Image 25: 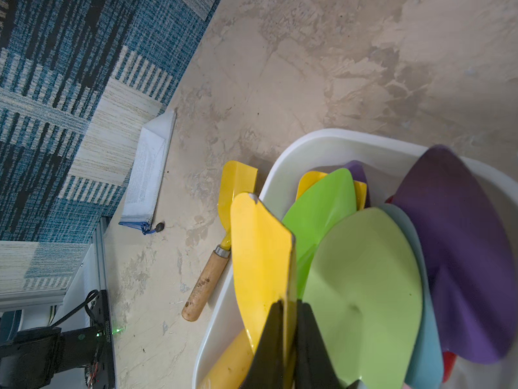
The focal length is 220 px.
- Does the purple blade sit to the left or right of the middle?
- right
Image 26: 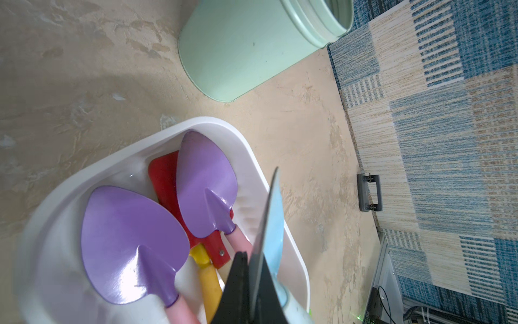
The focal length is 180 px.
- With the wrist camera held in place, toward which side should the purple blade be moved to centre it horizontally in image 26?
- right
